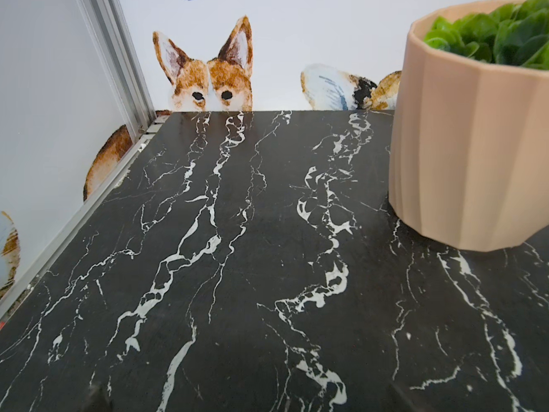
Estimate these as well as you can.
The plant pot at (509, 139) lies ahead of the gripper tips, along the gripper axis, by 3 in.
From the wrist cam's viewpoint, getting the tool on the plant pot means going up.
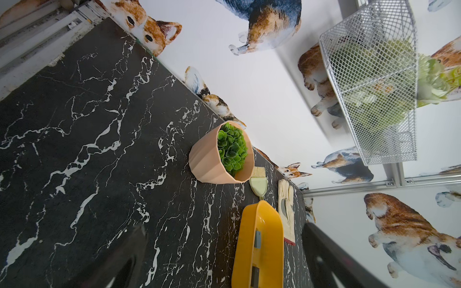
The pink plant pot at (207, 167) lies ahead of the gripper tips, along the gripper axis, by 9 in.
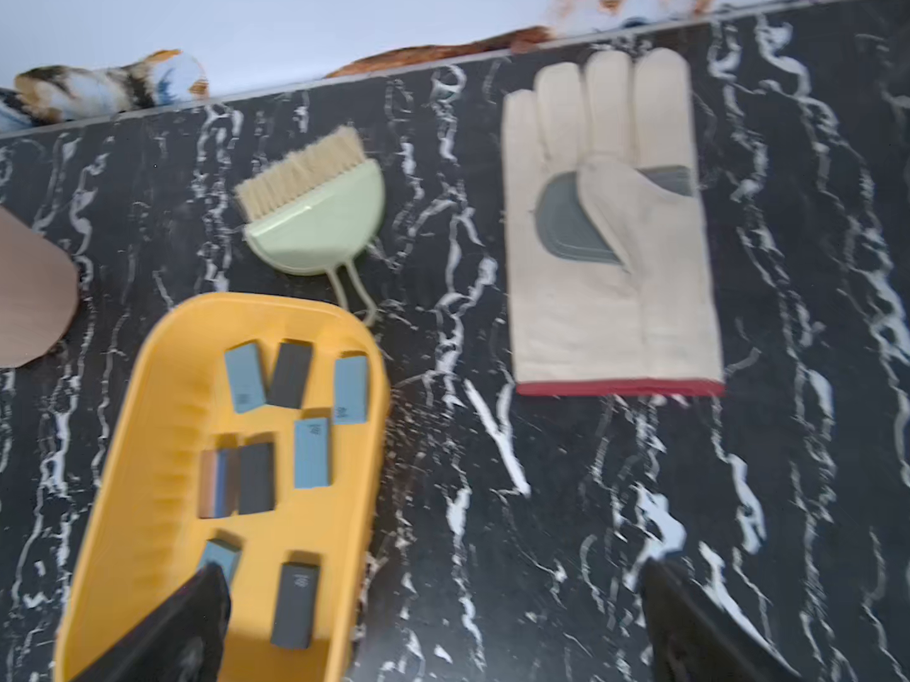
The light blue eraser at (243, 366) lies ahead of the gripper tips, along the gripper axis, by 8 in.
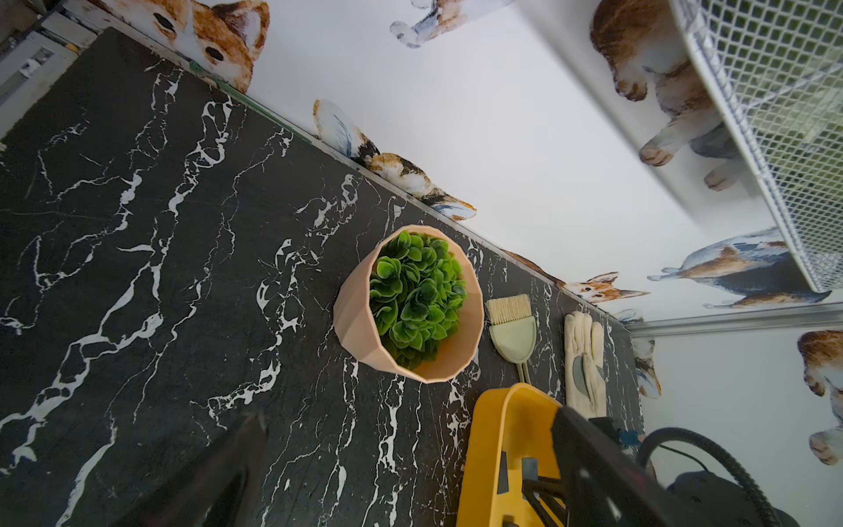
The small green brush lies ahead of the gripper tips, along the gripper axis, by 14 in.
